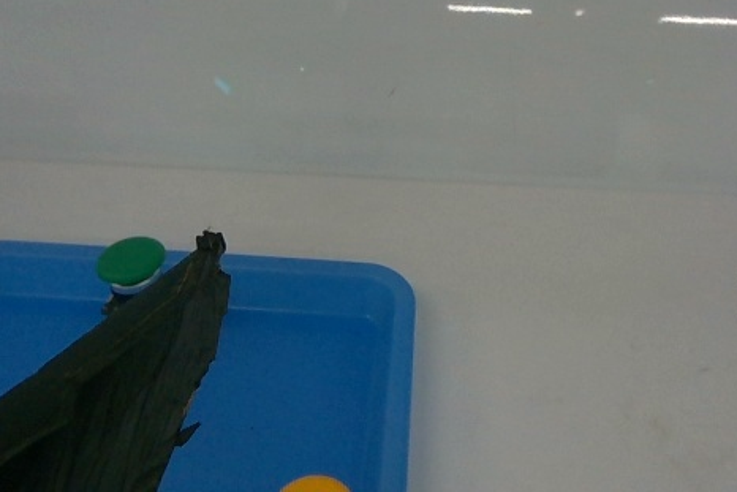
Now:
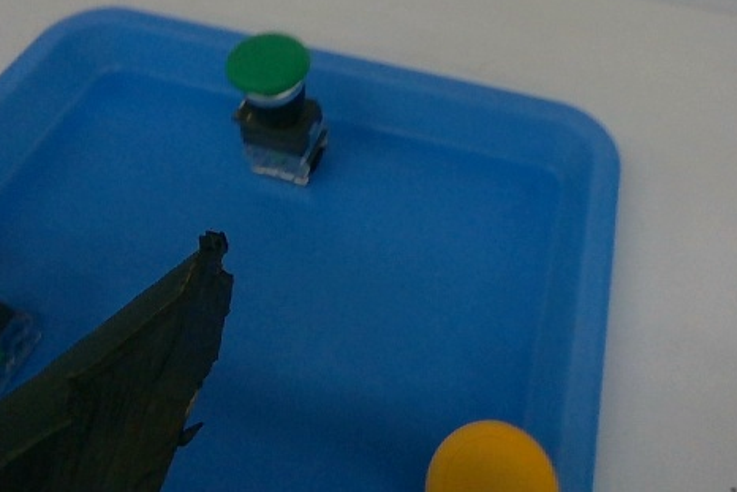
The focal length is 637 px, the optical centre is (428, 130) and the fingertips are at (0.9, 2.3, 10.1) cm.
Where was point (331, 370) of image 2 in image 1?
out of view
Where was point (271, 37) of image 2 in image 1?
[132, 239]
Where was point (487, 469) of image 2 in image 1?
out of view
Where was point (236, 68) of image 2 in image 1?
[105, 265]
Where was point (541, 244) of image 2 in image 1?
[363, 375]
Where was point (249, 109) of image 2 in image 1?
[115, 302]
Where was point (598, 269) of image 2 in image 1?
[400, 378]
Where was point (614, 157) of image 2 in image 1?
[411, 297]
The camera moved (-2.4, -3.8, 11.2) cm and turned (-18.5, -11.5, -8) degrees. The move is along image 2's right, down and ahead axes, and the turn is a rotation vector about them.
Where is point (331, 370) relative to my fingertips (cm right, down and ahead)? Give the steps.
In image 1: out of view, so can't triangulate
Depth by eye ≈ 26.7 cm
Right of the camera = (x - centre x) · depth / focal length = (331 - 428) · 26.7 / 637 = -4.1 cm
Down from the camera = (y - centre y) · depth / focal length = (370 - 130) · 26.7 / 637 = 10.1 cm
Offset = (right, down, depth) - fingertips = (-4.1, 10.1, 26.7) - (0.9, 2.3, 10.1) = (-5.0, 7.8, 16.6) cm
Between the fingers? no
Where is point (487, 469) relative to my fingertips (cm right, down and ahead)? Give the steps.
In image 1: out of view, so can't triangulate
Depth by eye ≈ 18.0 cm
Right of the camera = (x - centre x) · depth / focal length = (487 - 428) · 18.0 / 637 = 1.7 cm
Down from the camera = (y - centre y) · depth / focal length = (469 - 130) · 18.0 / 637 = 9.6 cm
Offset = (right, down, depth) - fingertips = (1.7, 9.6, 18.0) - (0.9, 2.3, 10.1) = (0.8, 7.3, 7.9) cm
Between the fingers? no
